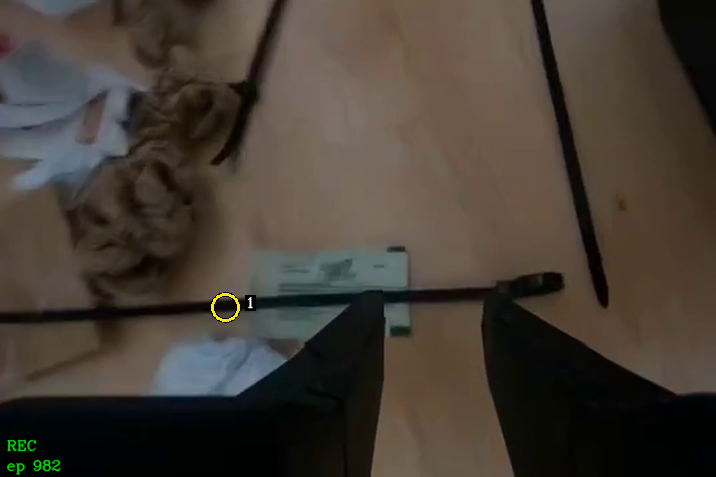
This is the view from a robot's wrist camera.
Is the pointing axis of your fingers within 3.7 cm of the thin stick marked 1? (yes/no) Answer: No.
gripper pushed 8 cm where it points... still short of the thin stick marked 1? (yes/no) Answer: No.
